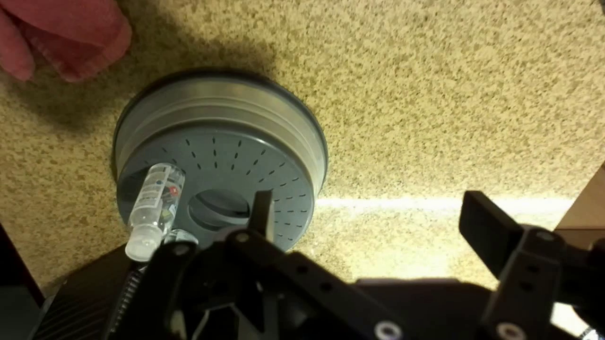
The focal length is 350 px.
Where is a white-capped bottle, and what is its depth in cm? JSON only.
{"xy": [156, 202], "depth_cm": 29.2}
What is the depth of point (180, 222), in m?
0.384
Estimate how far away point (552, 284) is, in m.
0.087
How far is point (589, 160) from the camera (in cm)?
50.3
